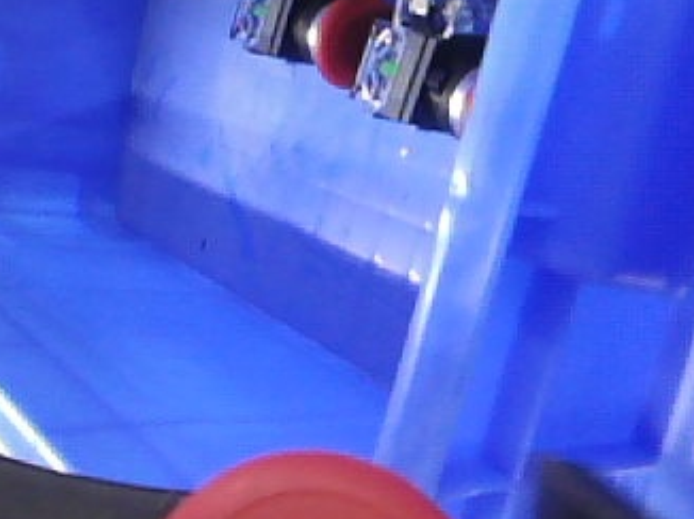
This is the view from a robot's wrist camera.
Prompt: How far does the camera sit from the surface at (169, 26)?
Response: 565 mm

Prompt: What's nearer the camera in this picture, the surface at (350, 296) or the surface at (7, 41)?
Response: The surface at (350, 296)

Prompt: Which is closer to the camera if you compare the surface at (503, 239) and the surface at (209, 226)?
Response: The surface at (503, 239)

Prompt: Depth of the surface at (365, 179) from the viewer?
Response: 447 mm

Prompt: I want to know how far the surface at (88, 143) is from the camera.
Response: 589 mm

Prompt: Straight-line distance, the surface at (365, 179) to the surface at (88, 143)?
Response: 213 mm

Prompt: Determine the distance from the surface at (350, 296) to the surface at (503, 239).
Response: 278 mm

